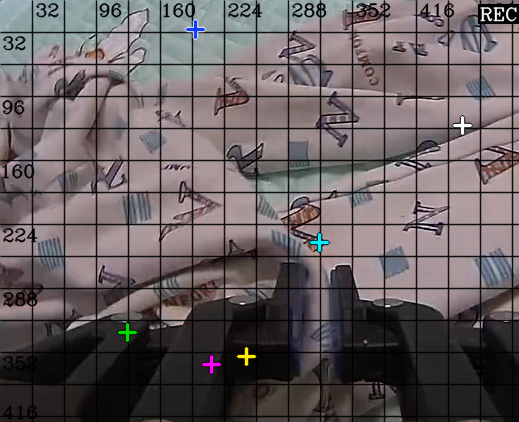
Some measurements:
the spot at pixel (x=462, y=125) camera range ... 20 centimetres
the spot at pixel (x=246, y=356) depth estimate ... 9 centimetres
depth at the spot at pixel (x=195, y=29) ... 36 centimetres
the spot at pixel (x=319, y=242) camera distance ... 18 centimetres
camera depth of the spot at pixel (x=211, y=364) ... 7 centimetres
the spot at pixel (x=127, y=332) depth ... 9 centimetres
